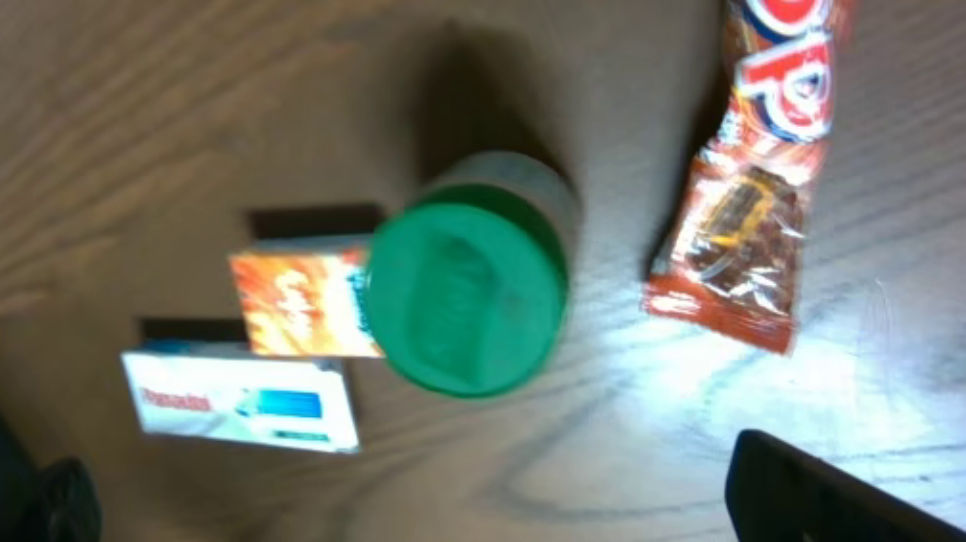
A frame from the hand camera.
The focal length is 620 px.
measured fingertip distance to the rounded labelled container @ column 474, row 253: 10.0 cm
lateral correction for the packet @ column 725, row 269: Right
distance from camera to the packet @ column 725, row 269: 21.9 cm
